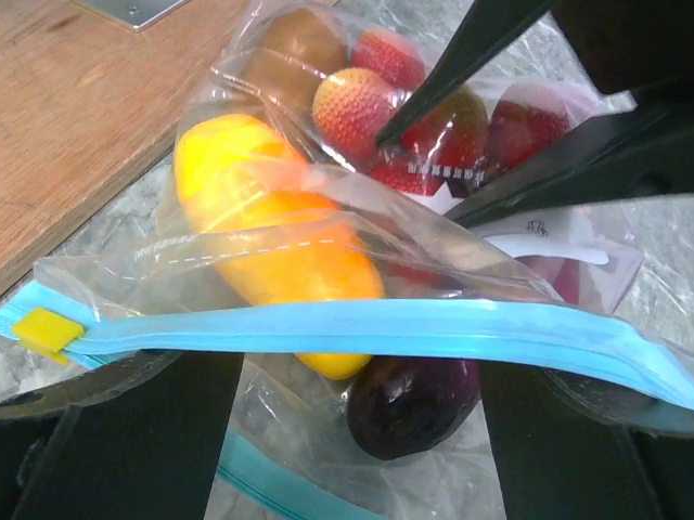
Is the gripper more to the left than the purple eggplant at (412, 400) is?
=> Yes.
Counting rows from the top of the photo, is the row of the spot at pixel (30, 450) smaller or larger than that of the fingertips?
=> Larger.
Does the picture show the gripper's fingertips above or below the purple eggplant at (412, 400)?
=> Above.
